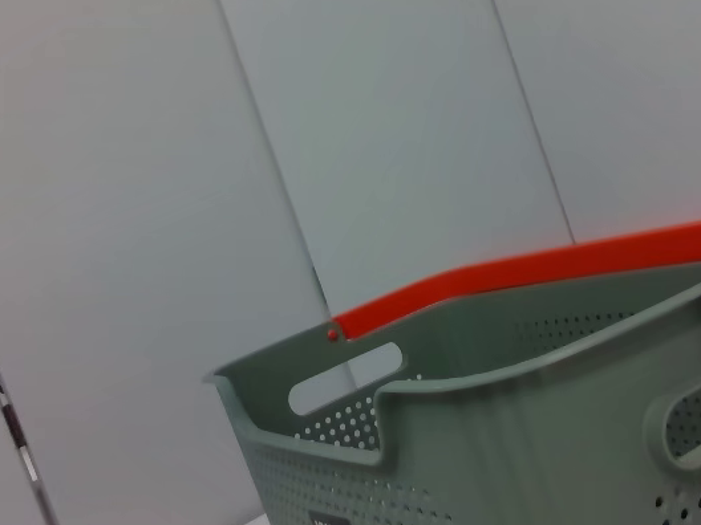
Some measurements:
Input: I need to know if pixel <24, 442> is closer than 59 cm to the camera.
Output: no
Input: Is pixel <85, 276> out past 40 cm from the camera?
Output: yes
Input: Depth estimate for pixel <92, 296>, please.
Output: 85.4 cm
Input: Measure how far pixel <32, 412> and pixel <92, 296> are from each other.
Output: 13.2 cm
